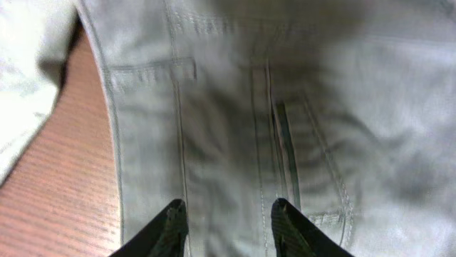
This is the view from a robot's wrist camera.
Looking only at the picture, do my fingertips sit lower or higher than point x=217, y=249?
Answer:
higher
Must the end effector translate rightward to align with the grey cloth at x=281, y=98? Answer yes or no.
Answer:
yes
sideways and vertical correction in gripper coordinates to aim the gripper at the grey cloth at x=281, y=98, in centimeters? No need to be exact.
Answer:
right by 3; up by 3
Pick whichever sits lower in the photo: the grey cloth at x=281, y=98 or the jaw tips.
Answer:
the jaw tips
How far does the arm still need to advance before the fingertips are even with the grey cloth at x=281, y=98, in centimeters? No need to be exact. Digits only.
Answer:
6
